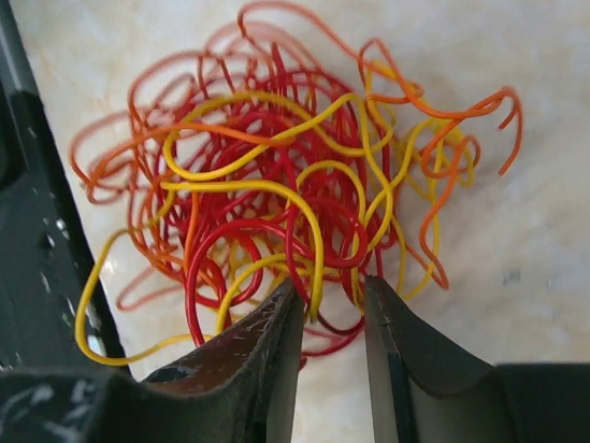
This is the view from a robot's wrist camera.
What is the distance between the camera and the spot at (155, 288)? No need to be exact. Reply in plain English.
The distance from the camera to the spot at (155, 288) is 22 centimetres.
Depth reading at the spot at (213, 166)? No need to be exact. Reply in plain English.
The photo places the spot at (213, 166) at a depth of 18 centimetres.
Depth of the spot at (47, 54) from the viewer? No need to be exact. Reply in plain English.
The depth of the spot at (47, 54) is 26 centimetres.
Tell me the distance from the viewpoint to the spot at (236, 34). No need to be exact. Reply in plain English.
Looking through the camera, the spot at (236, 34) is about 22 centimetres away.
What's the distance from my viewpoint to the spot at (522, 204)? No need to be exact. Reply in plain English.
The distance from the camera to the spot at (522, 204) is 17 centimetres.
Estimate the distance between the camera and the spot at (349, 329). No need to be exact. Reply in plain English.
Judging by eye, the spot at (349, 329) is 18 centimetres from the camera.
What's the distance to the spot at (334, 120) from the camera position? No need to be exact. Reply in plain English.
Measured from the camera, the spot at (334, 120) is 18 centimetres away.
Kindly provide the distance between the spot at (213, 166) and the spot at (522, 204). No need to be exact. Reply in plain English.
Between the spot at (213, 166) and the spot at (522, 204), the distance is 12 centimetres.
